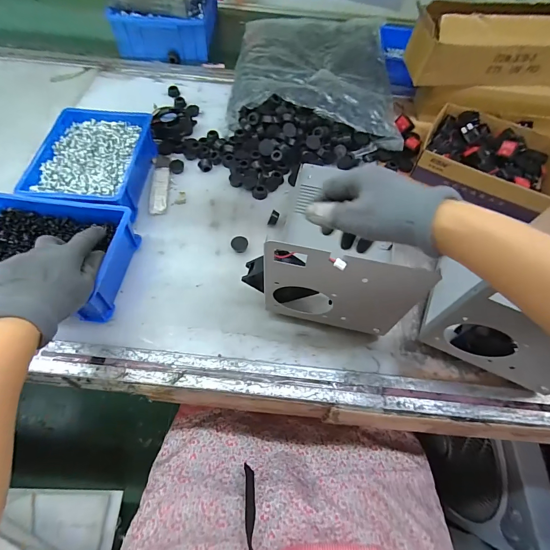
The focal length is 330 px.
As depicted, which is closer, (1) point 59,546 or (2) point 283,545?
(2) point 283,545

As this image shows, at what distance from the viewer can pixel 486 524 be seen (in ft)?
2.15

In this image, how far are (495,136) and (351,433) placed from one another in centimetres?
56.1

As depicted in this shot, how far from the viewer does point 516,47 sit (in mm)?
527

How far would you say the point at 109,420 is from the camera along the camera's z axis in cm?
107.4

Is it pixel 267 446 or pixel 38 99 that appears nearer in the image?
pixel 267 446

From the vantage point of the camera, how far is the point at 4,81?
0.67 metres

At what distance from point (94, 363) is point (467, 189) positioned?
59.8 centimetres

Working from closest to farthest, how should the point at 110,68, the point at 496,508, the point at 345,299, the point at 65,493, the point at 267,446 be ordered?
the point at 345,299
the point at 267,446
the point at 496,508
the point at 110,68
the point at 65,493

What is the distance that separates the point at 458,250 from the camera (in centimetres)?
23.5

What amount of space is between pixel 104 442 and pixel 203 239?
0.89 metres

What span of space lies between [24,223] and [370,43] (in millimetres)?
705

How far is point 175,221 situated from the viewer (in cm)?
51.5

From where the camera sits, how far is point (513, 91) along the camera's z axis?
1.952 feet

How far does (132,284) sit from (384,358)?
0.35 metres

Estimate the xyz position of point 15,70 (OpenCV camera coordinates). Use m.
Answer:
(-0.540, -0.425, 0.691)

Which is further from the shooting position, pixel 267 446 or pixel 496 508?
pixel 496 508

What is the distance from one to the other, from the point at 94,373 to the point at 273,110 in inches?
19.66

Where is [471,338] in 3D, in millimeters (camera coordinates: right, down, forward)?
(239, 77, 404)

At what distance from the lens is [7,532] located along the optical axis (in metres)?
0.75

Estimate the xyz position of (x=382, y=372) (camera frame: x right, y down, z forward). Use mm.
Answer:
(132, 120, 408)

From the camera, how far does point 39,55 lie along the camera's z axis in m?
0.75

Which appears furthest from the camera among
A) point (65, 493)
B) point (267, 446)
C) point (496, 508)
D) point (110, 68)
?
point (65, 493)
